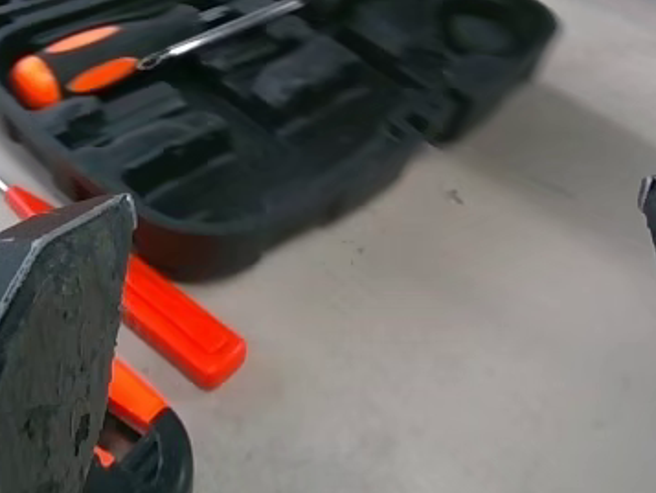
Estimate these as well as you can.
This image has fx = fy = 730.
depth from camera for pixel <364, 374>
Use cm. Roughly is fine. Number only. 20
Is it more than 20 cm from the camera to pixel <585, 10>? yes
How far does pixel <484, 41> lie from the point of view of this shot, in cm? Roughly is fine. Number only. 31
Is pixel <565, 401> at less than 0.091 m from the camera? no
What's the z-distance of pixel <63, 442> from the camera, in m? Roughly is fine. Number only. 0.08
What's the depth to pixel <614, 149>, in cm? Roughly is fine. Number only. 29
